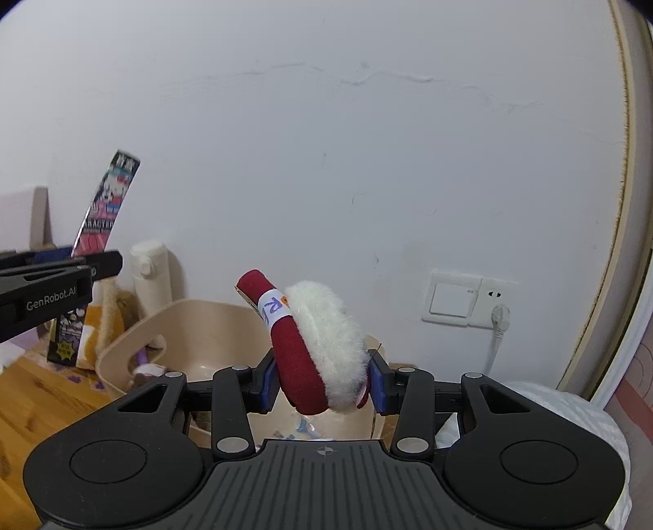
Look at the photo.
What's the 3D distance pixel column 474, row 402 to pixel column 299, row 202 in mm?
~396 millimetres
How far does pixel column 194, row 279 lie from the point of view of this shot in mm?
It's about 489 millimetres away.
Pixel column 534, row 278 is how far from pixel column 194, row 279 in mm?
Just about 590 millimetres.
